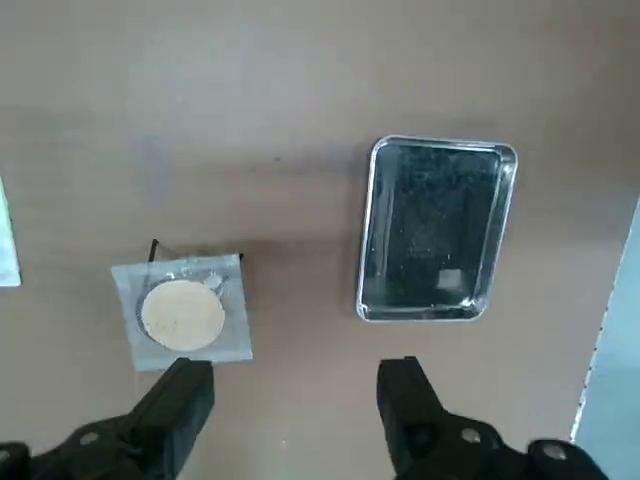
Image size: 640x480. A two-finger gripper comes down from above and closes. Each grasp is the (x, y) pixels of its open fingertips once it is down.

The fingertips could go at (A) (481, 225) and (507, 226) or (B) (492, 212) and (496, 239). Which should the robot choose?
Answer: A

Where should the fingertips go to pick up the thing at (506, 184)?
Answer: [[480, 231], [507, 229]]

